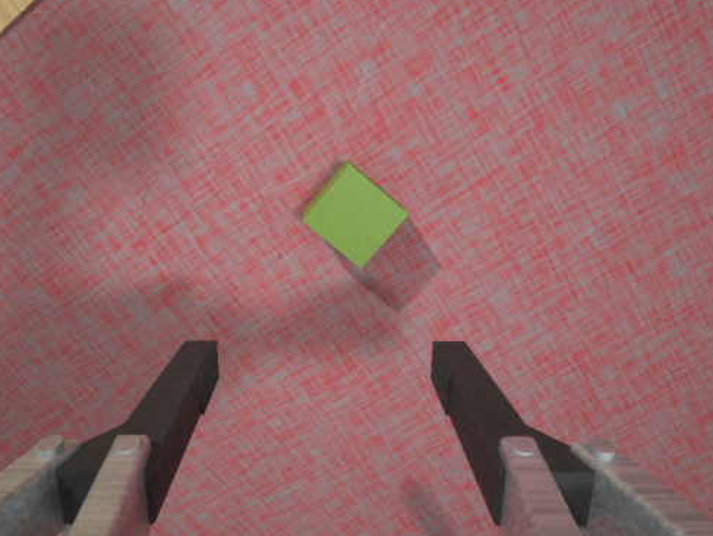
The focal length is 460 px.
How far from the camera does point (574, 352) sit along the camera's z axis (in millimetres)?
249

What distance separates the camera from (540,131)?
0.700 ft

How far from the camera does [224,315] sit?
9.12 inches

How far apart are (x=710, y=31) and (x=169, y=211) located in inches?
9.95

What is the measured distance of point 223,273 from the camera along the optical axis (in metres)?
0.23

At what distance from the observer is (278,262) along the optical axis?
0.738 ft

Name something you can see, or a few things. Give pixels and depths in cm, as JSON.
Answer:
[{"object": "block", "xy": [355, 214], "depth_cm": 19.6}]

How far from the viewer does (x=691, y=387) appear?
0.849 ft

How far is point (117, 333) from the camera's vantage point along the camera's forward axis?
0.23 m

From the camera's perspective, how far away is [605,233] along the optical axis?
23.0 centimetres

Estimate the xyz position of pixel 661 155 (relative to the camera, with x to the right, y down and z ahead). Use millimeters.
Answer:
(138, -52, 220)

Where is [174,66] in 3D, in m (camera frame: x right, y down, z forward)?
(-0.081, -0.089, 0.194)

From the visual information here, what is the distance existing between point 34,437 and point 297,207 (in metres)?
0.19
